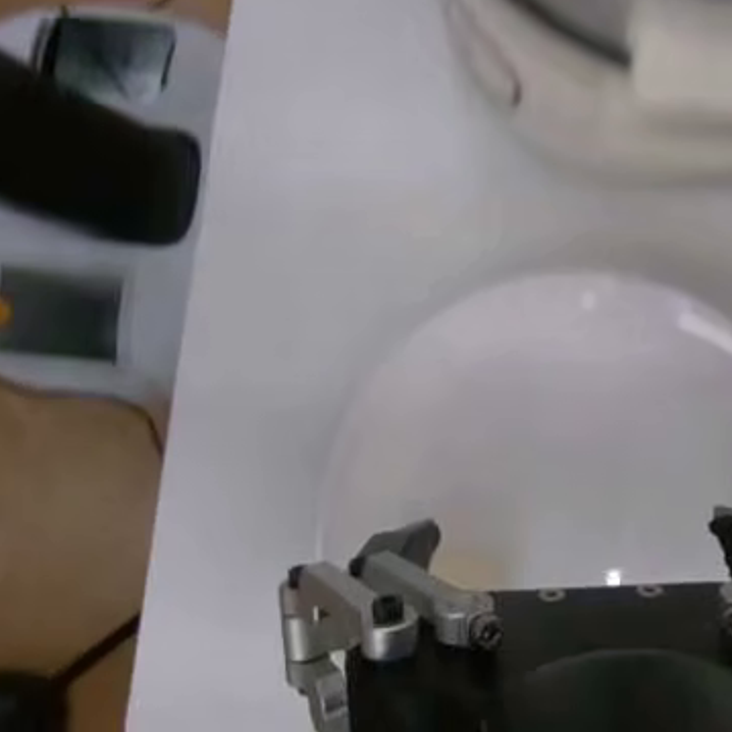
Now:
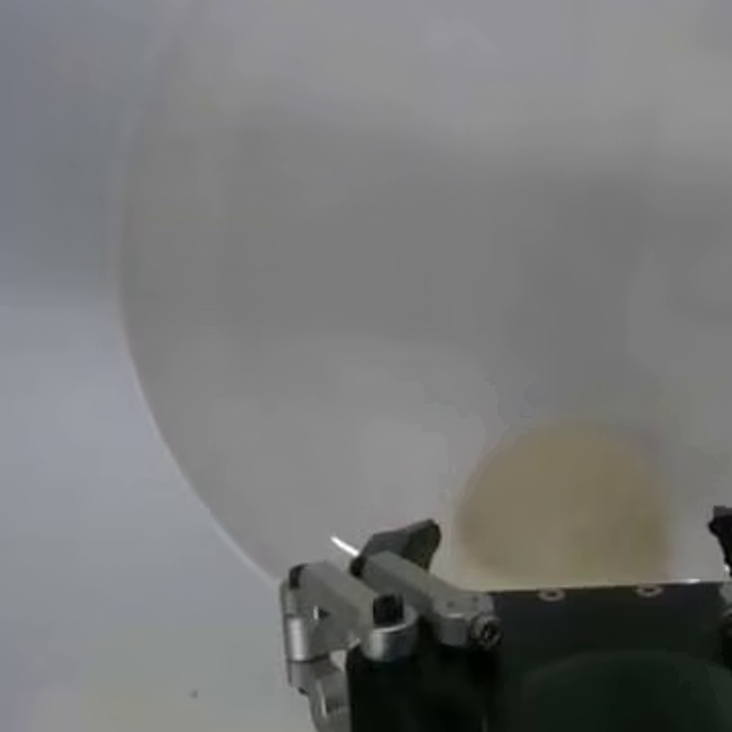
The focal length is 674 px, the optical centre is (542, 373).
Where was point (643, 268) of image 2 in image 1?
[624, 534]
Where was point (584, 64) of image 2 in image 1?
[580, 414]
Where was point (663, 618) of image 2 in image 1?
on the gripper
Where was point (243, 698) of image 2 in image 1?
out of view
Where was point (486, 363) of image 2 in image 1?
hidden
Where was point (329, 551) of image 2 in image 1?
out of view
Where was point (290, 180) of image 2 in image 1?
[405, 498]
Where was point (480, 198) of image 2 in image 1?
[521, 499]
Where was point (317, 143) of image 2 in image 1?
[421, 474]
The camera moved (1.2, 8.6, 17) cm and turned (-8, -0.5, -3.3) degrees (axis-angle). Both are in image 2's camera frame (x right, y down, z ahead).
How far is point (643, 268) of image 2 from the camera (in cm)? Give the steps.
In image 1: (624, 534)
Lens distortion: small
With the camera's turn undone = (624, 534) rotated by (8, 0.5, 3.3) degrees = (621, 442)
Disparity in y = 442 − 268 = 174 px
Pixels from centre = 442 − 373 = 69 px
Depth = (focal length × move down − pixels from centre × move ahead) / disparity = (674 × 8.6 − 69 × 17) / 174 = (5796.4 − 1173) / 174 = 4623.4 / 174 = 26.6 cm
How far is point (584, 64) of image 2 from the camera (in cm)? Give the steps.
In image 1: (580, 414)
Lens distortion: small
With the camera's turn undone = (580, 414) rotated by (8, 0.5, 3.3) degrees = (586, 322)
Disparity in y = 322 − 64 = 258 px
Pixels from centre = 322 − 373 = -51 px
Depth = (focal length × move down − pixels from centre × move ahead) / disparity = (674 × 8.6 − (-51) × 17) / 258 = (5796.4 − (-867)) / 258 = 6663.4 / 258 = 25.8 cm
